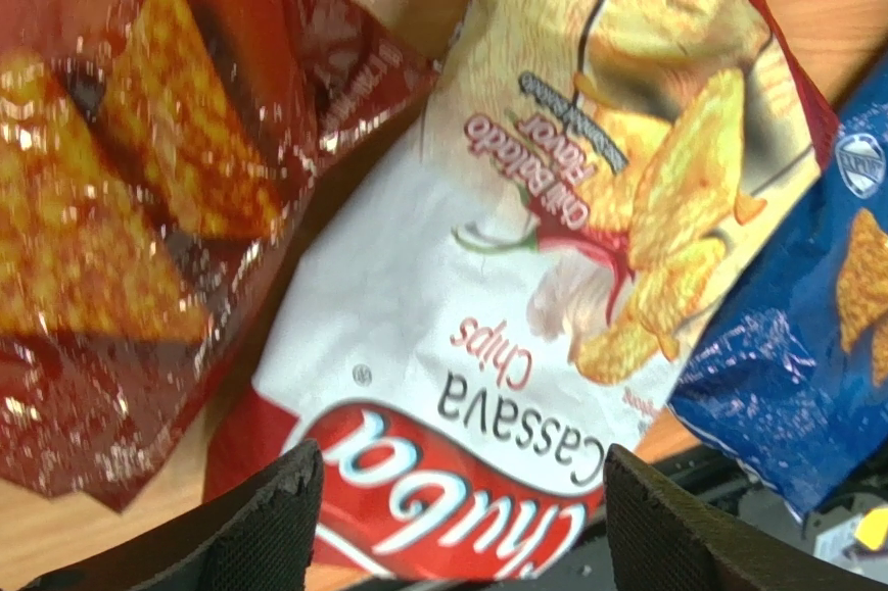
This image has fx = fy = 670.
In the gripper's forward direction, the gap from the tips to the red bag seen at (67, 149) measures 5 centimeters.
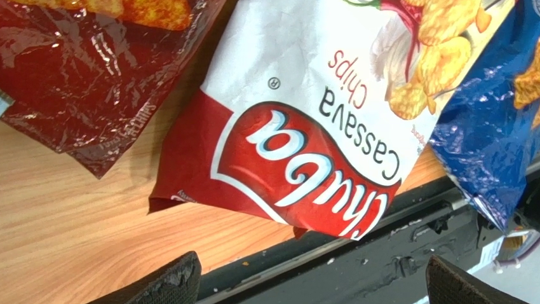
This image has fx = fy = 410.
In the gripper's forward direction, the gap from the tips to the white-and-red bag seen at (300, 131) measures 8 centimeters.
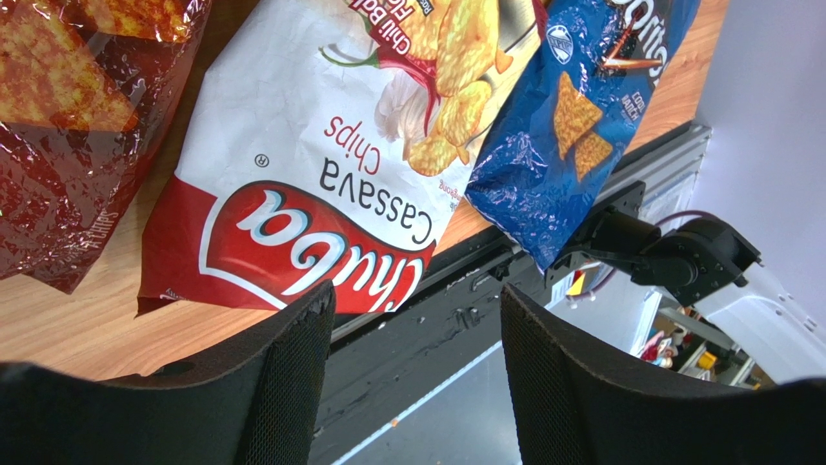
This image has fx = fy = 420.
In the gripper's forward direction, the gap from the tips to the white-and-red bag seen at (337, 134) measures 7 centimeters.
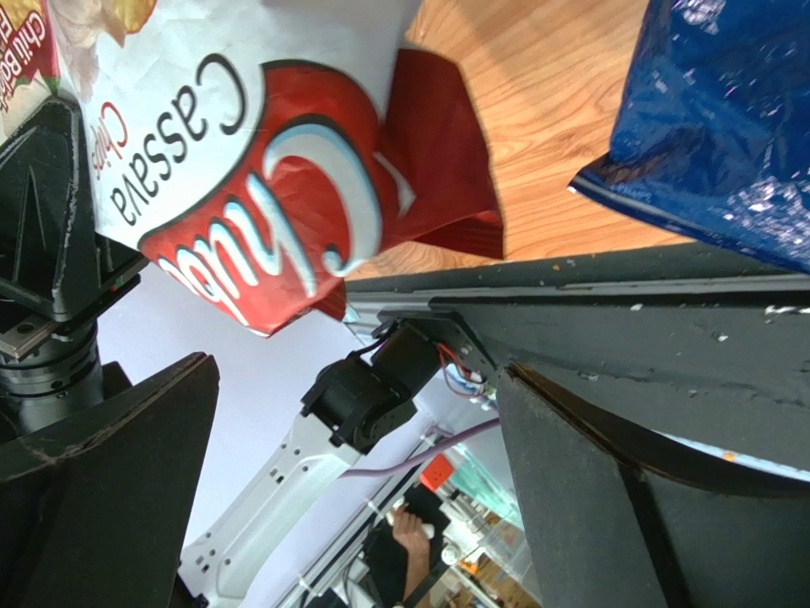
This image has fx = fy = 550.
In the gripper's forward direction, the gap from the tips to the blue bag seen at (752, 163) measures 4 centimeters.
